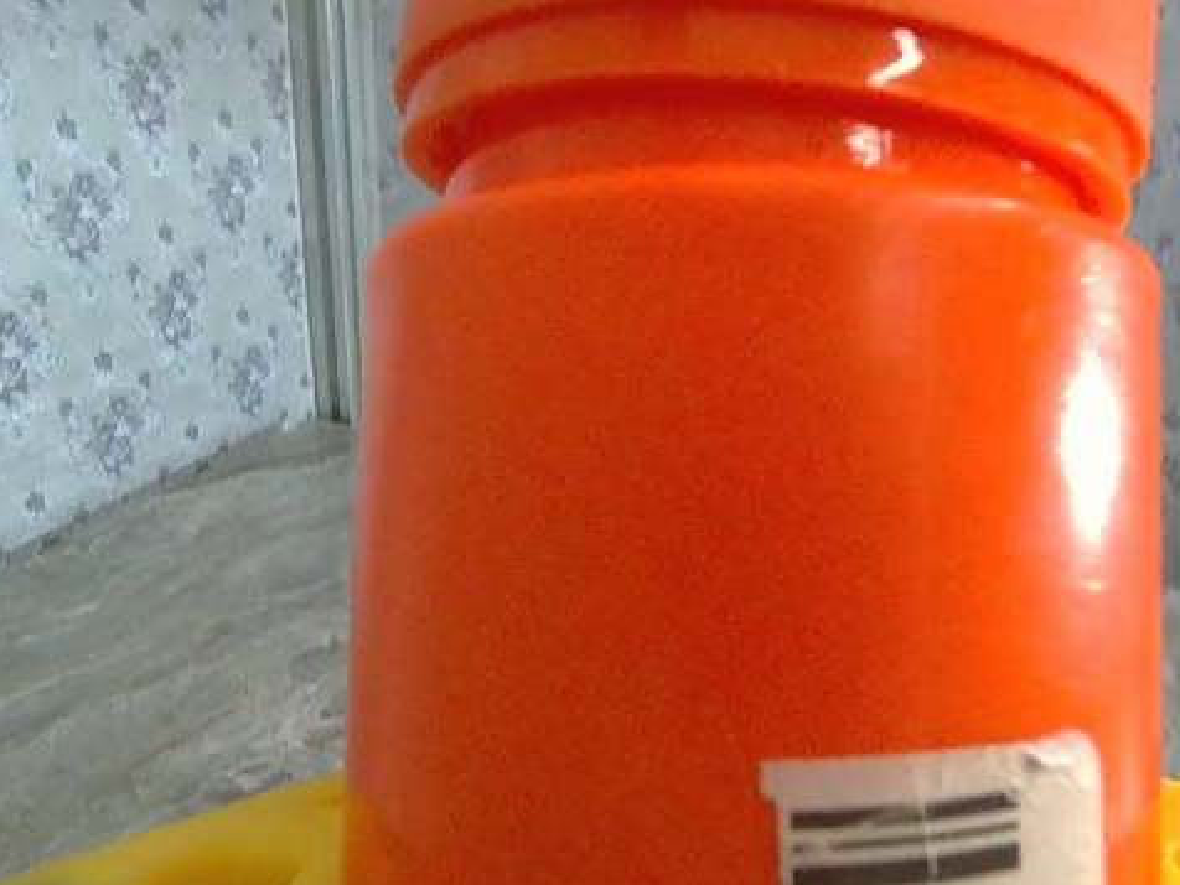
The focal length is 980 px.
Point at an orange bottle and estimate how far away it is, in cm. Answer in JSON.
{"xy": [757, 640], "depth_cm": 4.7}
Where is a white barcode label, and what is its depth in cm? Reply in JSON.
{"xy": [943, 871], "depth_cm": 4.7}
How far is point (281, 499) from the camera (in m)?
0.589
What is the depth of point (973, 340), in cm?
4.9
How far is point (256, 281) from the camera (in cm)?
67.2
